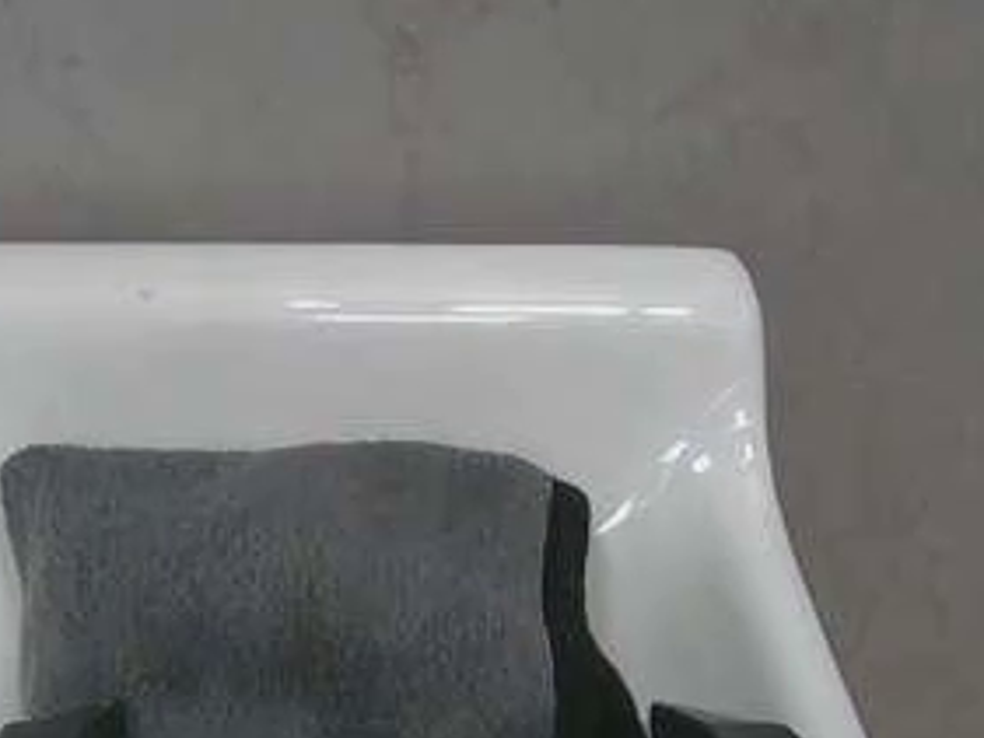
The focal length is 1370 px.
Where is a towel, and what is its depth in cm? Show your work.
Pixel: (288, 606)
Endpoints: (21, 657), (595, 650)
Span in pixels = √((595 − 21)² + (657 − 650)²) = 574 px
Physical span ≈ 9.6 cm
Depth = focal length × physical span ÷ span in pixels = 1370 × 9.6 ÷ 574 = 22.9 cm
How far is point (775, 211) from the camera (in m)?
0.300
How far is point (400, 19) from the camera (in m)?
0.260
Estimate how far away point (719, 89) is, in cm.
27.7
